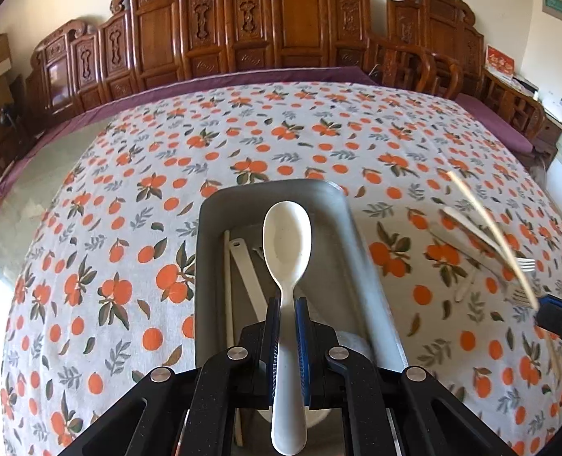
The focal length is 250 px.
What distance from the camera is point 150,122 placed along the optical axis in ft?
1.48

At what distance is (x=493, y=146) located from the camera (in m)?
0.41

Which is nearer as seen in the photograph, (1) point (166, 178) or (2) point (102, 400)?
(2) point (102, 400)

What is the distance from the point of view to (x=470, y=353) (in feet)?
0.52

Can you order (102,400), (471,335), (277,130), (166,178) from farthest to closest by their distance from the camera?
1. (277,130)
2. (166,178)
3. (471,335)
4. (102,400)

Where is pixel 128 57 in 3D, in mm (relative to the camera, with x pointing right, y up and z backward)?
(-791, 903, -887)

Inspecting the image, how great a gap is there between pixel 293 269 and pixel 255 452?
0.14m

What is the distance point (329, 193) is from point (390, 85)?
0.93 meters

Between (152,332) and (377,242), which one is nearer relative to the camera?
(152,332)

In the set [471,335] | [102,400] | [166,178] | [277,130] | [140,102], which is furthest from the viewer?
[140,102]

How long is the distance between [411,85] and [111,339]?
3.387ft

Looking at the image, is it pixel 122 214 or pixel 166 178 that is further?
pixel 166 178

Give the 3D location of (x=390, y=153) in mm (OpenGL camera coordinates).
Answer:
(167, 117, -346)

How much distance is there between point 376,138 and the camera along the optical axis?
372 mm

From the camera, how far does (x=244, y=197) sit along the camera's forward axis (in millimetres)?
225

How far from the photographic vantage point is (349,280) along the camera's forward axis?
0.21m

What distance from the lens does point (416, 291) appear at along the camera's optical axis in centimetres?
20.4

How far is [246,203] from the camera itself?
0.23 meters

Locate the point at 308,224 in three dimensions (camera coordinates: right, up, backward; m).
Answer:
(0.017, 0.002, -0.156)

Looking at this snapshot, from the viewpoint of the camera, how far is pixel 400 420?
0.05 m

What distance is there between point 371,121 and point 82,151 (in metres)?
0.62

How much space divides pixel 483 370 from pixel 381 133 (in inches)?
14.98

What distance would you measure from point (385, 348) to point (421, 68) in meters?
0.85
